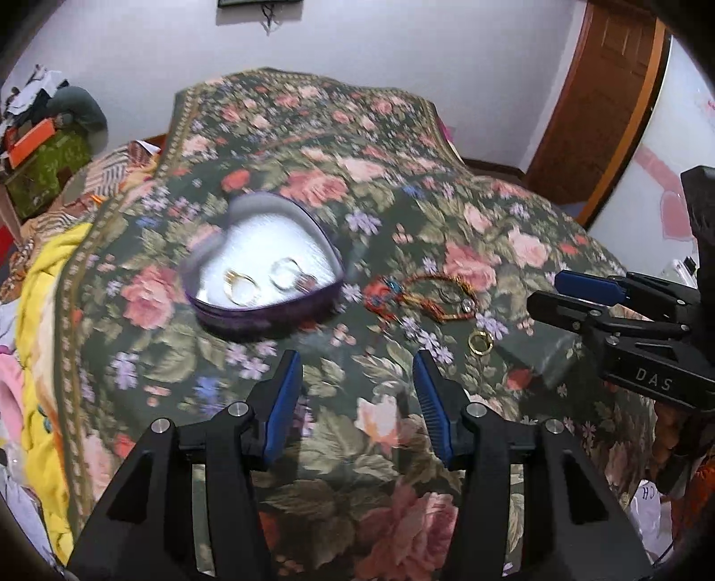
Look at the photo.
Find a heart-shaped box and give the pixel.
(263,286)
